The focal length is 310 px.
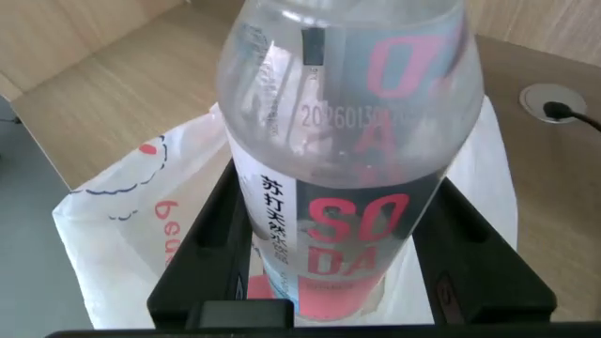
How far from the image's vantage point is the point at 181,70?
0.431 meters

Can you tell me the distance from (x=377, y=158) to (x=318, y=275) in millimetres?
52

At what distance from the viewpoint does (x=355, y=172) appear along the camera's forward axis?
0.061 m

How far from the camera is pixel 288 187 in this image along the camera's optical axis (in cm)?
6.5

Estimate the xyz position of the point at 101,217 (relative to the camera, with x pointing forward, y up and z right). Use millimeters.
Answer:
(178, -30, -116)

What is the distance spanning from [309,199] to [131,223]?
176 mm

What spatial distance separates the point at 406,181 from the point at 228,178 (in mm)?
59

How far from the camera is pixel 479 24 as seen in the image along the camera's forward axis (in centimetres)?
38.6

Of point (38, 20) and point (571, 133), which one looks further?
point (38, 20)

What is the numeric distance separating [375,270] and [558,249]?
21.2 centimetres

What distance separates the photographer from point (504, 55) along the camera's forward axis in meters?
0.364

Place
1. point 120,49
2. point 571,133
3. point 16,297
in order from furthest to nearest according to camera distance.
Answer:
point 16,297
point 120,49
point 571,133

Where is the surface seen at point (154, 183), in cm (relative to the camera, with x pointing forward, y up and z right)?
(20.1, -1.1, -9.6)

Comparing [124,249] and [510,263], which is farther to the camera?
[124,249]

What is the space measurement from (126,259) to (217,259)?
14.1 centimetres

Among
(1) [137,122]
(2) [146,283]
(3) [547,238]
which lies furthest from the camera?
(1) [137,122]

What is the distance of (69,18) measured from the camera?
452mm

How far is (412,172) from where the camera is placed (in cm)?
6.3

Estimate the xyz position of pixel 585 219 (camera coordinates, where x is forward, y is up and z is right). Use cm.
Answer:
(23.7, -4.1, 22.3)

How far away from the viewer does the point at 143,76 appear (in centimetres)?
43.8

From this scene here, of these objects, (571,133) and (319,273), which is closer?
(319,273)

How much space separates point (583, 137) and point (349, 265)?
320mm

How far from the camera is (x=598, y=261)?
0.218 meters
